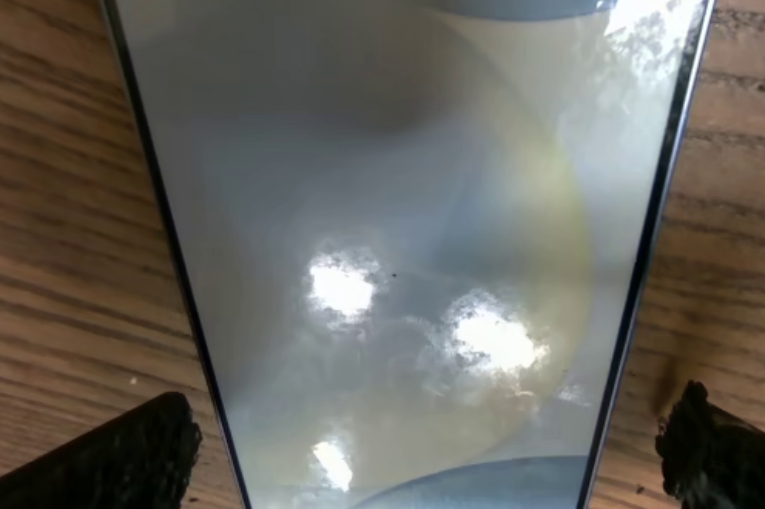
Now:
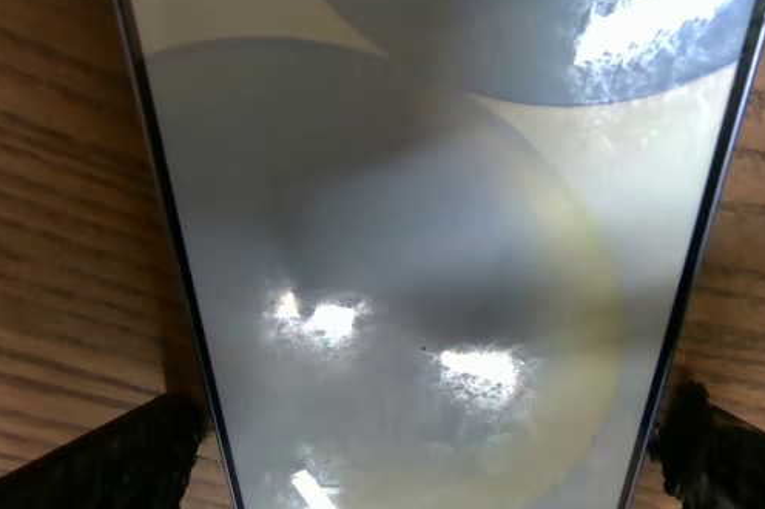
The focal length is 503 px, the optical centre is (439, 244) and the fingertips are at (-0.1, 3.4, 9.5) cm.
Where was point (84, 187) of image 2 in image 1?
[65, 113]
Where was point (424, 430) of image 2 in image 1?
[405, 366]
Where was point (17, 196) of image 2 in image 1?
[3, 123]
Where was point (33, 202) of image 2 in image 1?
[18, 129]
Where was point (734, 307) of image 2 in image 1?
[712, 243]
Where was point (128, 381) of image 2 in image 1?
[118, 310]
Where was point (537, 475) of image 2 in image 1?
[514, 410]
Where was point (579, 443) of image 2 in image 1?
[552, 377]
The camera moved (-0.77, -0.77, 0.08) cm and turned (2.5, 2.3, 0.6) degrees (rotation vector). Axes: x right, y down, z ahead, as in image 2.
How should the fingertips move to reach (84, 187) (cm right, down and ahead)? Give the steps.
Match in image 1: (65, 113)
Lens distortion: small
With the camera's turn undone = (65, 113) rotated by (-2.5, -2.3, -0.6) degrees = (36, 137)
Disparity in y = 137 - 187 = -50 px
Pixels from centre = 137 - 244 = -107 px
Depth = (focal length × move down - pixels from centre × move ahead) / disparity = (503 × (-0.77) - (-107) × 0.08) / (-50) = (-387.31 - (-8.56)) / (-50) = -378.75 / (-50) = 7.6 cm
Right of the camera = (x - centre x) × depth / focal length = (84 - 439) × 7.6 / 503 = -5.4 cm
Down from the camera = (y - centre y) × depth / focal length = (187 - 244) × 7.6 / 503 = -0.9 cm
Offset = (right, down, depth) - fingertips = (-5.4, -0.9, 7.6) - (-0.1, 3.4, 9.5) = (-5.3, -4.3, -1.9) cm
Would the fingertips close on that exact spot? no
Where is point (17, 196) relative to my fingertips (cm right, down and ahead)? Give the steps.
Match in image 1: (3, 123)
Lens distortion: small
With the camera's turn undone = (3, 123) rotated by (-2.5, -2.3, -0.6) degrees = (-30, 147)
Disparity in y = 147 - 196 = -49 px
Pixels from centre = 147 - 244 = -97 px
Depth = (focal length × move down - pixels from centre × move ahead) / disparity = (503 × (-0.77) - (-97) × 0.08) / (-49) = (-387.31 - (-7.76)) / (-49) = -379.55 / (-49) = 7.7 cm
Right of the camera = (x - centre x) × depth / focal length = (17 - 439) × 7.7 / 503 = -6.5 cm
Down from the camera = (y - centre y) × depth / focal length = (196 - 244) × 7.7 / 503 = -0.7 cm
Offset = (right, down, depth) - fingertips = (-6.5, -0.7, 7.7) - (-0.1, 3.4, 9.5) = (-6.4, -4.1, -1.8) cm
Would the fingertips close on that exact spot? no
